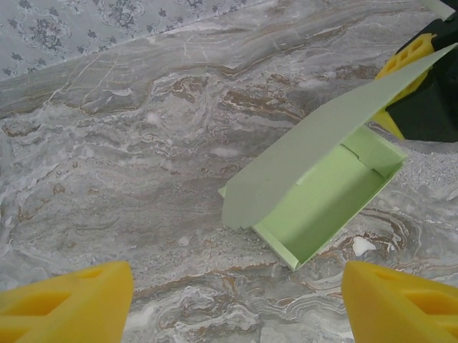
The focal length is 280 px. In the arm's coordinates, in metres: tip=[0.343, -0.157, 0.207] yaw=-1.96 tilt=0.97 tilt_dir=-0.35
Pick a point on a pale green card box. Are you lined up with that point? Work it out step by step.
Pale green card box: pixel (312, 181)
Going straight down, the gripper lands at: (248, 313)
Error right in the picture: about 0.073 m
Error up in the picture: about 0.130 m
Picture right, in the arm's axes = (cos(yaw), sin(yaw)) = (cos(-1.96), sin(-1.96)) = (-0.379, -0.925)
Picture up, in the arm's axes = (-sin(yaw), cos(yaw)) = (0.925, -0.379)
Move = error right * picture right + error up * picture up = 0.073 * (-0.379, -0.925) + 0.130 * (0.925, -0.379) = (0.093, -0.117) m
Goal = tip + move = (0.343, -0.157) + (0.093, -0.117) = (0.436, -0.274) m
Distance to move = sqrt(0.093^2 + (-0.117)^2) = 0.149 m
Lined up (within 0.02 m)? 0.149 >= 0.02, so no
